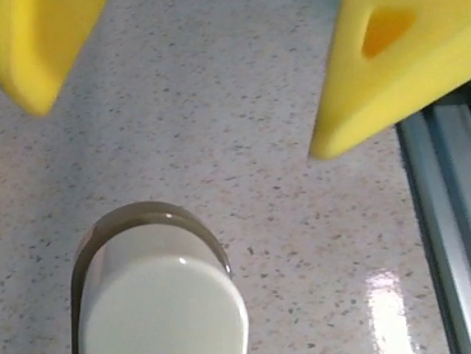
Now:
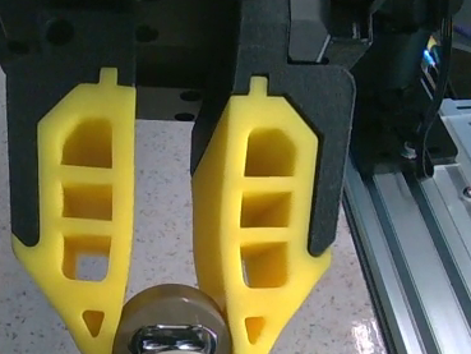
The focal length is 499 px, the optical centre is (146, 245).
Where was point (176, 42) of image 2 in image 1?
moved
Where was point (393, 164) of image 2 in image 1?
[459, 95]
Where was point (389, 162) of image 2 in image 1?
[455, 94]
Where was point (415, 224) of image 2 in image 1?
out of view
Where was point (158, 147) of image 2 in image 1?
[197, 68]
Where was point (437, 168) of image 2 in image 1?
out of view
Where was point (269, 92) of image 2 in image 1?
out of view
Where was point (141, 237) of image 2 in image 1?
[175, 162]
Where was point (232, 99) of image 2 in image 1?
moved
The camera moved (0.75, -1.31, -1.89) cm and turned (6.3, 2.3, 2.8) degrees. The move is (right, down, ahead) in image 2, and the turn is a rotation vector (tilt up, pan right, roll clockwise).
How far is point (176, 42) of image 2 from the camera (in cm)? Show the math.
Same point in image 1: it moved, so can't triangulate
Estimated depth: about 11.8 cm
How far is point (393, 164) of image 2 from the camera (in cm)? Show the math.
Same point in image 1: (459, 95)
Lens distortion: small
Corrected for the turn = (459, 95) rotated by (-6.3, -2.3, -2.8) degrees = (418, 142)
Parallax in x = 418 - 393 = 25 px
Pixels from centre = 418 - 146 = 272 px
Depth = (focal length * move right - pixels from centre * move ahead) / parallax = (499 * 0.75 - 272 * (-1.89)) / 25 = (374.25 - (-514.08)) / 25 = 888.33 / 25 = 35.5 cm
